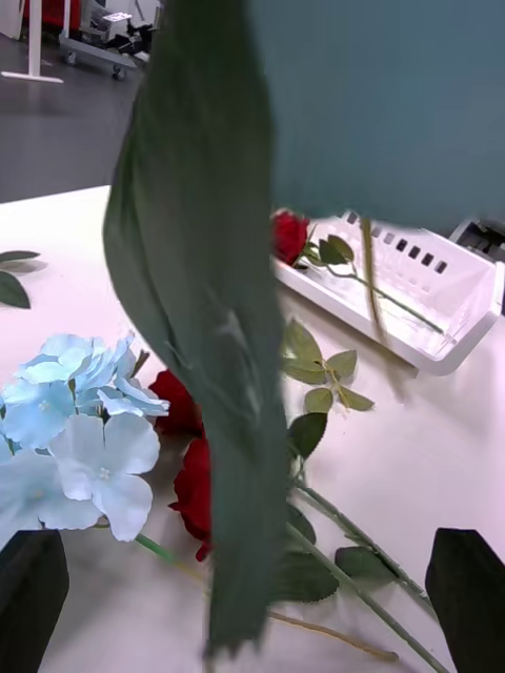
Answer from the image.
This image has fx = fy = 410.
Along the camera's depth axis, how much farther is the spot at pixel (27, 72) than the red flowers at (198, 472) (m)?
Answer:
3.43 m
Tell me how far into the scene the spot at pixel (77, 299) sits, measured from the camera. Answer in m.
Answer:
0.43 m
